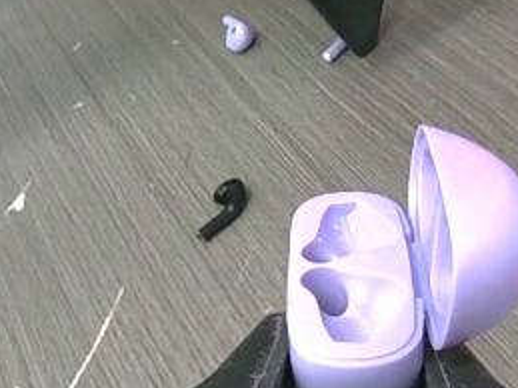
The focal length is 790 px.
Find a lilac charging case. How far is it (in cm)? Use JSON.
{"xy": [385, 277], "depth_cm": 12.4}
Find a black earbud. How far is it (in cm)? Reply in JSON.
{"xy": [233, 197], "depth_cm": 35.6}
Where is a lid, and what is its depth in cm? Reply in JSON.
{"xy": [473, 213], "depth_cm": 11.1}
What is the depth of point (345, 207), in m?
0.142
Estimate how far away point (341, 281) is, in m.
0.125
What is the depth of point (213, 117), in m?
0.403
